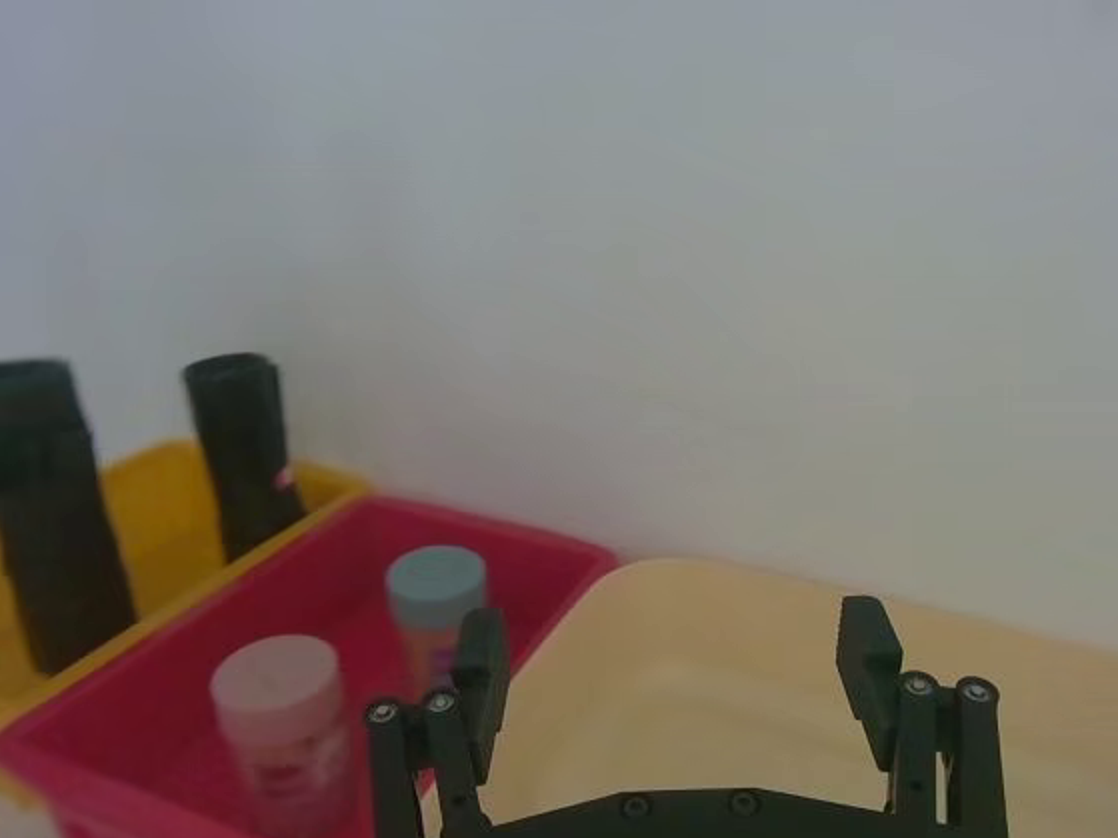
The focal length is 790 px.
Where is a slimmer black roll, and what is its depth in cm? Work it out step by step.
Position in the image: (235, 389)
Edge pixels: (226, 355), (269, 536)
Size in the image = sqrt((269 - 226)**2 + (536 - 355)**2) = 186 px
Actual size ~ 10.7 cm
Distance = focal length * actual size / size in the image = 790 * 10.7 / 186 = 45.4 cm
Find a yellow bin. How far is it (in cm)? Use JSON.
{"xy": [161, 499], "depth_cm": 53.4}
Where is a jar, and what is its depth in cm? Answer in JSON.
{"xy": [275, 691], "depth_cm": 31.8}
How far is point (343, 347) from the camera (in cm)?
49.0
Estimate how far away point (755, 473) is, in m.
0.417
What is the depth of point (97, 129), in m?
0.493
